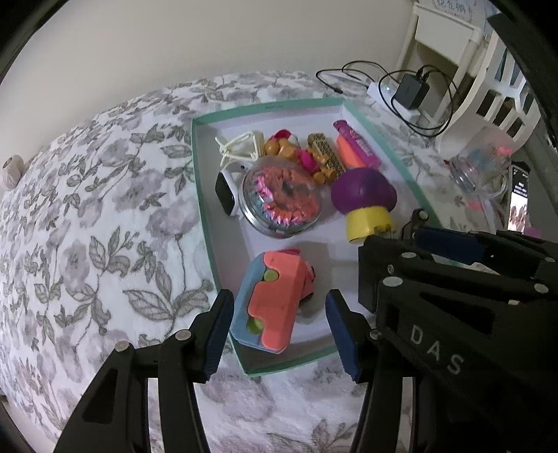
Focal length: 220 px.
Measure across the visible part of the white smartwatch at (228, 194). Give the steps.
Actual size ≈ 5.4 cm
Edges: (225, 213), (236, 160)
Size in pixels = √((236 - 225)² + (213 - 160)²) = 54 px
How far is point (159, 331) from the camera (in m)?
0.160
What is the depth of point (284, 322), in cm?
12.6
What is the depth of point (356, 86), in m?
0.361
